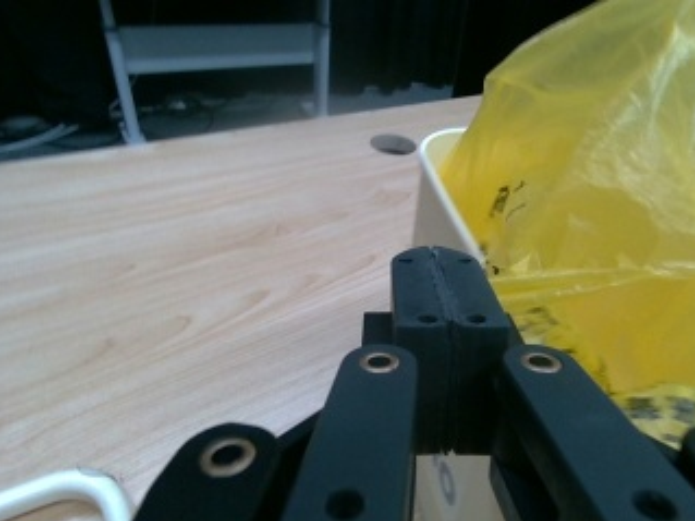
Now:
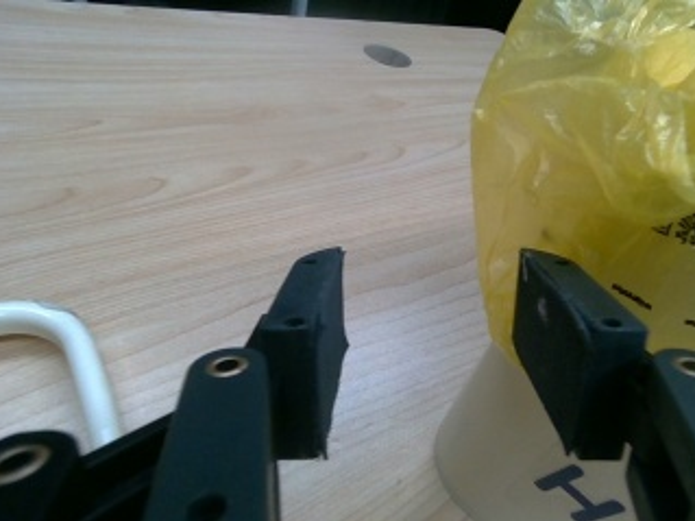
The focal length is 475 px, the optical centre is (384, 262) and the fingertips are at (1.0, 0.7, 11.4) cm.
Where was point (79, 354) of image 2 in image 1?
[114, 518]
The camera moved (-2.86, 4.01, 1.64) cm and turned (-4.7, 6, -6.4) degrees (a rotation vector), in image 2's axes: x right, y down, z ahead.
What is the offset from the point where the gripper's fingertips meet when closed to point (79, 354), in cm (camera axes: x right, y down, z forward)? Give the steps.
In image 1: (114, 518)
Lens distortion: small
Corrected for the turn = (114, 518) rotated by (4.7, -6, 6.4) degrees = (30, 451)
Disparity in y = 451 - 354 = 97 px
Pixels from centre = 451 - 262 = 189 px
Depth = (focal length · move down - pixels from centre · move ahead) / disparity = (475 · 4.01 - 189 · 1.64) / 97 = (1904.75 - 309.96) / 97 = 1594.79 / 97 = 16.4 cm
Right of the camera ≈ -10.7 cm
Down from the camera ≈ 3.2 cm
From the fingertips = (right, down, depth) - fingertips = (-10.7, 3.2, 16.4) - (1.0, 0.7, 11.4) = (-11.7, 2.5, 5.0) cm
Between the fingers? no
